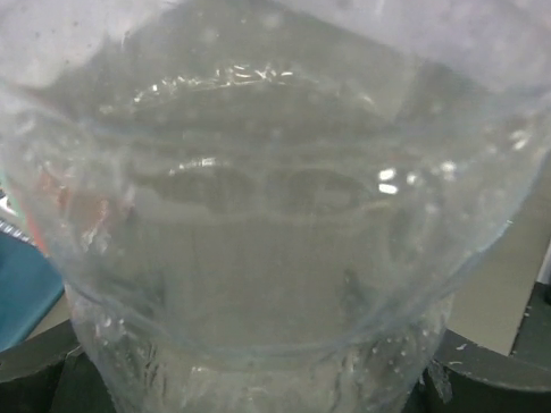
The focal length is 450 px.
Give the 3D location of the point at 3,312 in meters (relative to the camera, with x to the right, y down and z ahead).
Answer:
(-0.269, 0.105, 0.418)

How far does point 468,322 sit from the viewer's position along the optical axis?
0.467 metres

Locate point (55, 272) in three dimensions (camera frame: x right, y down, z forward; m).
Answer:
(-0.233, 0.070, 0.451)

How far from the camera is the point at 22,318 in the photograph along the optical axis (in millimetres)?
415

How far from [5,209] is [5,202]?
1.1 centimetres

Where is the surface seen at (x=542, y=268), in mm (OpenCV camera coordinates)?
(304, 71, 518)

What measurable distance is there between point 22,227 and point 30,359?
47.8 cm

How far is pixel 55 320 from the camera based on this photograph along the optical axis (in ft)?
1.387

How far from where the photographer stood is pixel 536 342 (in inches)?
17.97

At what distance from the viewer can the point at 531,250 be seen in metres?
0.535

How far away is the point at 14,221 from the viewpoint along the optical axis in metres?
0.489

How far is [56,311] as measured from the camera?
0.430 metres

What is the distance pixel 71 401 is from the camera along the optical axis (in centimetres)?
7.5

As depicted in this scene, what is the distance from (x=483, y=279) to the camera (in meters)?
0.503
